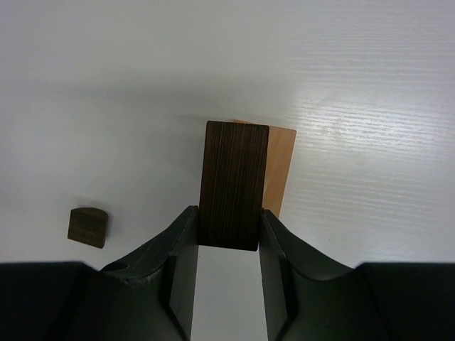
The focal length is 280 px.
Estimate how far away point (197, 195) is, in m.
0.25
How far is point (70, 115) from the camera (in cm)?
25.2
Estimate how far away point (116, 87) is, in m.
0.24
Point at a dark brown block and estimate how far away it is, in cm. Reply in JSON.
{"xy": [236, 145], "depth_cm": 13.0}
